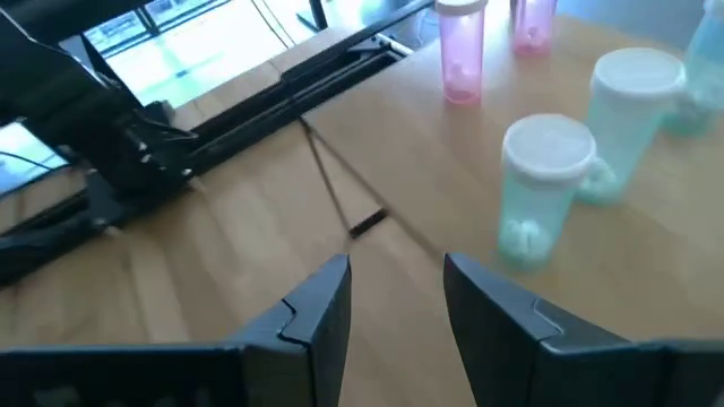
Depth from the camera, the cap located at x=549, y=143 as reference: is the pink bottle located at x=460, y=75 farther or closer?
farther
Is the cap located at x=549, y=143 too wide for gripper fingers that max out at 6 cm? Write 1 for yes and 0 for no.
0
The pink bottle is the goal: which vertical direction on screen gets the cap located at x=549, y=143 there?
up
